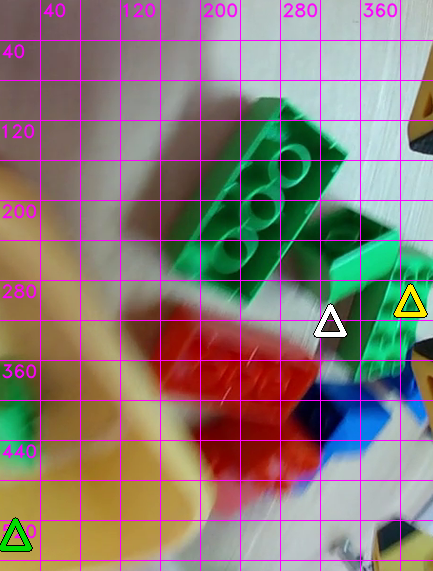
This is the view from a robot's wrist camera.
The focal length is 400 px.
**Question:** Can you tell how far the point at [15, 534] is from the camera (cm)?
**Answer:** approximately 13.7 centimeters

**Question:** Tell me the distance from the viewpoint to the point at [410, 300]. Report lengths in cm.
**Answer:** approximately 16.9 centimeters

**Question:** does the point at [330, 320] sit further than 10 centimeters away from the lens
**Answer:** yes

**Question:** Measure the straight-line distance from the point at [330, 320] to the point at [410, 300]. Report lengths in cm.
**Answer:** approximately 4.0 centimeters

